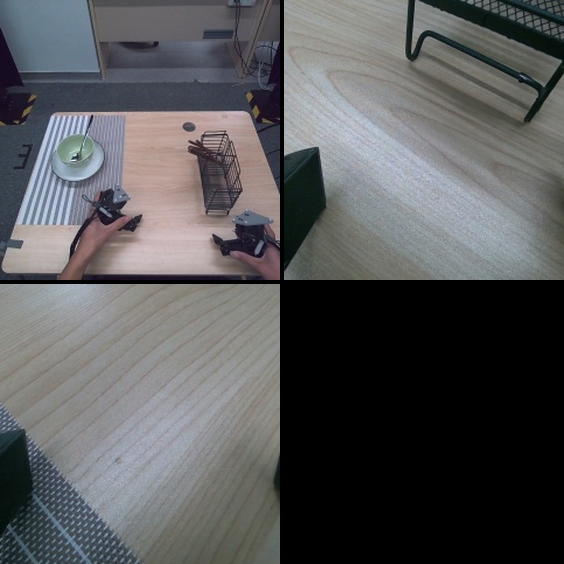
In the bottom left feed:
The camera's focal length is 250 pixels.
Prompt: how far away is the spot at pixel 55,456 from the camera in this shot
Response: The camera is 10.0 centimeters from the spot at pixel 55,456.

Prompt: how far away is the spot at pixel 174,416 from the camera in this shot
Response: The camera is 11.0 centimeters from the spot at pixel 174,416.

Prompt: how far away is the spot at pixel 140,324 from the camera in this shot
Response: The camera is 13.3 centimeters from the spot at pixel 140,324.

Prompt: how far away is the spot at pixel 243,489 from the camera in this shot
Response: The camera is 9.8 centimeters from the spot at pixel 243,489.

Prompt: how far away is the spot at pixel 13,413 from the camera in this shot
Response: The camera is 10.7 centimeters from the spot at pixel 13,413.

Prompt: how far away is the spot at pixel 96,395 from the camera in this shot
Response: The camera is 11.3 centimeters from the spot at pixel 96,395.

